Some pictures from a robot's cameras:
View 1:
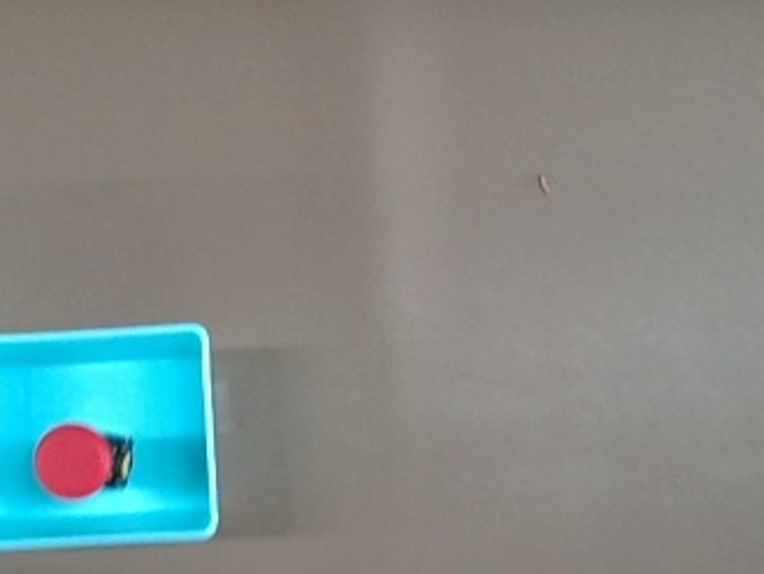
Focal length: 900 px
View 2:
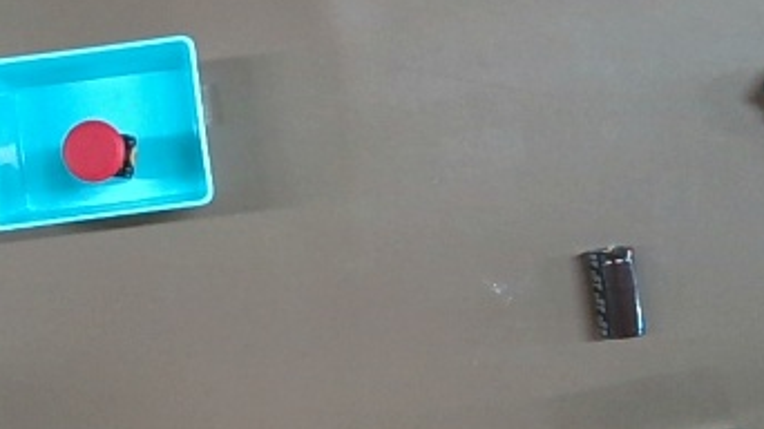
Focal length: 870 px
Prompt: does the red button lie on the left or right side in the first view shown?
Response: Left.

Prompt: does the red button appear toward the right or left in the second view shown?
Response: Left.

